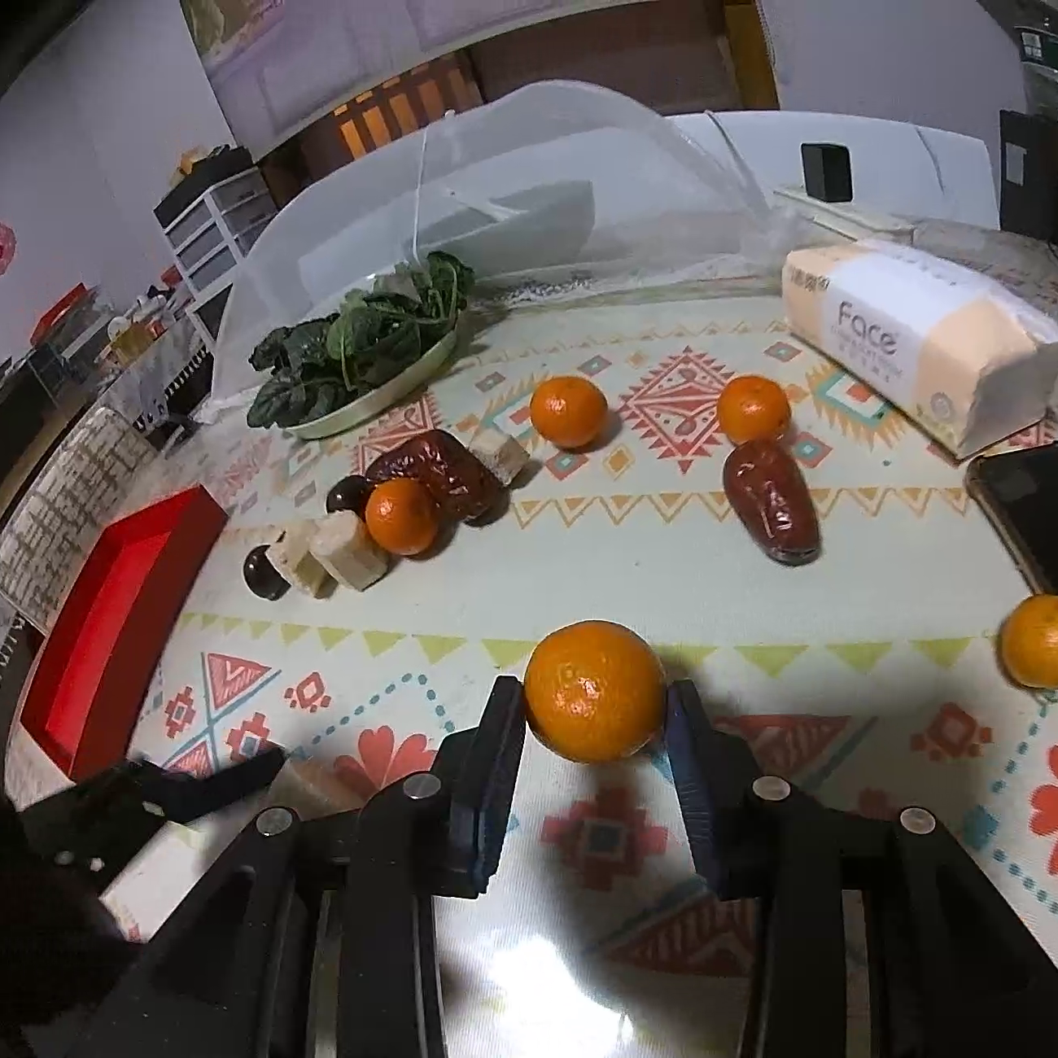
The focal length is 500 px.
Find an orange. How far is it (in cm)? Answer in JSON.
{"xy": [593, 688], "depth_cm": 10.8}
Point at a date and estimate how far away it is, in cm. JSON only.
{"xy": [773, 505], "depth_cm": 16.1}
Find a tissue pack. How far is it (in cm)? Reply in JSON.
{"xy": [915, 333], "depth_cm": 16.3}
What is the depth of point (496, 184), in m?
0.344
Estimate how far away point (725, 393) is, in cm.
20.2
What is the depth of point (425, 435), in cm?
20.7
